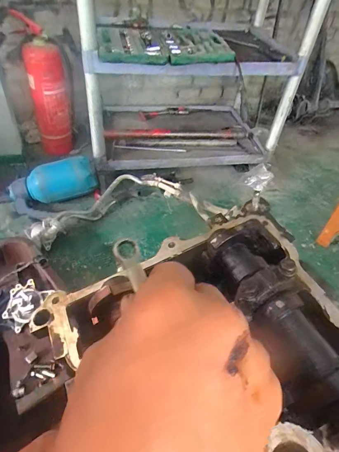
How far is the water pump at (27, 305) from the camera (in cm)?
71.7
